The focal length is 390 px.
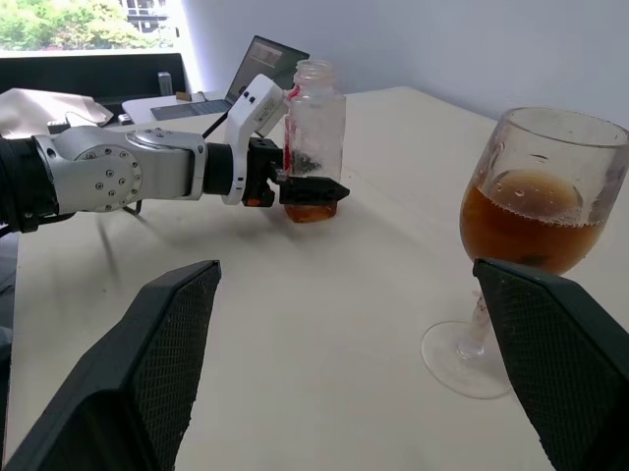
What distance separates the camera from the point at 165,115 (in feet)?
2.854

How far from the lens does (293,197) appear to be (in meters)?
0.376

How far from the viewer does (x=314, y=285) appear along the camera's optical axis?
0.336m

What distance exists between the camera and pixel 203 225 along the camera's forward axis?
401 mm

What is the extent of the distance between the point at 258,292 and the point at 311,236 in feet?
0.311

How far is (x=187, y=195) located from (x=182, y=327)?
0.295 metres

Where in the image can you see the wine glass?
[535, 225]

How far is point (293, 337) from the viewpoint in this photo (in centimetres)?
28.8

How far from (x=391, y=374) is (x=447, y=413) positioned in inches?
1.64

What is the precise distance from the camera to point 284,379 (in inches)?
10.17

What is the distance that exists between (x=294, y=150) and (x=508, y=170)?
0.218 meters

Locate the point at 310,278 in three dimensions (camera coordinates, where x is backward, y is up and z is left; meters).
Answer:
(-0.343, -0.038, -0.001)

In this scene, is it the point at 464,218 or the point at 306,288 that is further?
the point at 306,288

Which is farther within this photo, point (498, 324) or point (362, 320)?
point (362, 320)

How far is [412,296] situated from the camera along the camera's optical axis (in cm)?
32.7

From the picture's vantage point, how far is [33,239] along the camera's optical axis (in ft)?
1.216

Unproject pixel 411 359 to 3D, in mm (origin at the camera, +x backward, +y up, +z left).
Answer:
(-275, -89, -73)

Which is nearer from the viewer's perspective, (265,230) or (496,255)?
(496,255)
